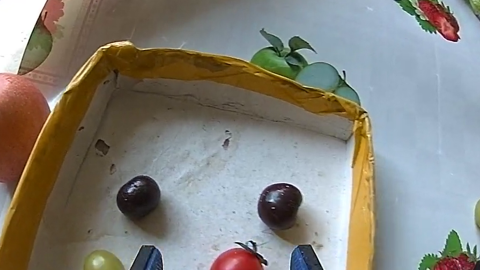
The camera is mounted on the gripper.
Hey, how wide's the dark round plum seen at (279, 202)? Tell me briefly. -> Probably around 24 mm.
Estimate how far from the lens the dark round plum seen at (279, 202) is. Tell me briefly. -> 191 mm from the camera.
What's the z-distance of the large red apple seen at (5, 112) from the camera? Tell me briefly. -> About 167 mm.
